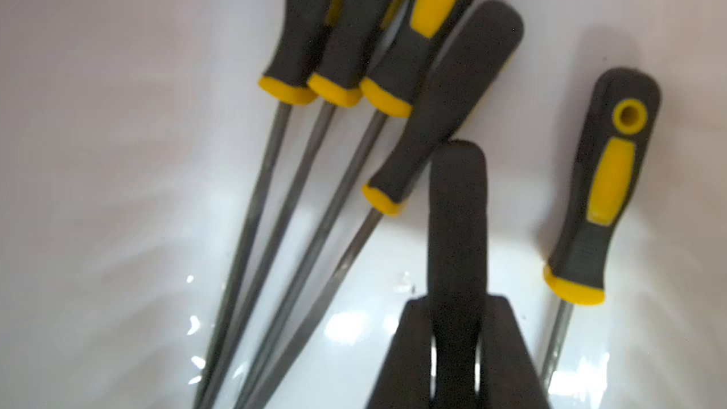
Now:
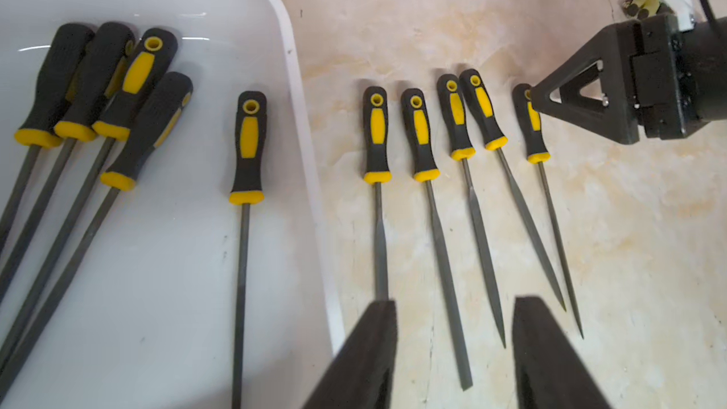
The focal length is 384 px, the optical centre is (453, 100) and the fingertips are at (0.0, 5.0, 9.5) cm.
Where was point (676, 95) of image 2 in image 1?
out of view
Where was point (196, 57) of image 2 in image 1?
out of view
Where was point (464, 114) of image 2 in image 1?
out of view
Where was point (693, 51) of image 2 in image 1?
out of view
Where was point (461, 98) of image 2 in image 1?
out of view
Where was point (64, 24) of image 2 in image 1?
out of view
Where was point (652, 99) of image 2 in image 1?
out of view
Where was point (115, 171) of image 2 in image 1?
[380, 186]
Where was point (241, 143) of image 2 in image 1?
[590, 192]
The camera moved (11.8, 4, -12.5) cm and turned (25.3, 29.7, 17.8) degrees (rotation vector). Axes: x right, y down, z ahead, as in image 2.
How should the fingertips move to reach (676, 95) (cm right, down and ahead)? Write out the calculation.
Match in image 1: out of view, so can't triangulate
Depth by eye ≈ 20.9 cm
Right of the camera = (x - centre x) · depth / focal length = (676 - 453) · 20.9 / 384 = 12.1 cm
Down from the camera = (y - centre y) · depth / focal length = (95 - 100) · 20.9 / 384 = -0.3 cm
From the fingertips = (right, down, depth) - fingertips = (12.1, -0.3, 20.9) - (0.0, 5.0, 9.5) = (12.1, -5.3, 11.4) cm
Between the fingers? no
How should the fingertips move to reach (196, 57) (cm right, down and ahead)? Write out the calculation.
Match in image 1: out of view, so can't triangulate
Depth by eye ≈ 23.9 cm
Right of the camera ≈ -16.1 cm
Down from the camera ≈ -2.5 cm
From the fingertips = (right, down, depth) - fingertips = (-16.1, -2.5, 23.9) - (0.0, 5.0, 9.5) = (-16.1, -7.5, 14.4) cm
Between the fingers? no
